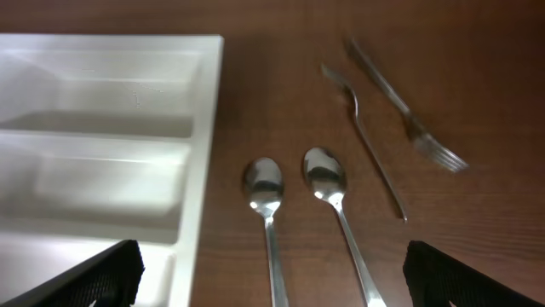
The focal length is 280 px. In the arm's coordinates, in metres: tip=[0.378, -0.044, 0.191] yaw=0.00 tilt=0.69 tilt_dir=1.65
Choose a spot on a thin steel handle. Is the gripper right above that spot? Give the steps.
Thin steel handle: pixel (278, 294)
Where the gripper would land: (283, 234)
Gap right in the image ≈ -0.005 m
Gap up in the image ≈ -0.059 m
Image right, in the arm's axes = (cos(yaw), sin(yaw)) = (cos(0.00), sin(0.00)) = (1.000, 0.000)
Image up, in the arm's axes = (-sin(yaw), cos(yaw)) = (0.000, 1.000)
Move = gap right · image right + gap up · image up = -0.005 · (1.000, 0.000) + (-0.059) · (0.000, 1.000) = (-0.005, -0.059) m
Target = tip + move = (0.378, -0.044) + (-0.005, -0.059) = (0.373, -0.103) m
Distance to move = √((-0.005)² + (-0.059)²) = 0.059 m
Lined up (within 0.02 m)? 0.059 ≥ 0.02, so no
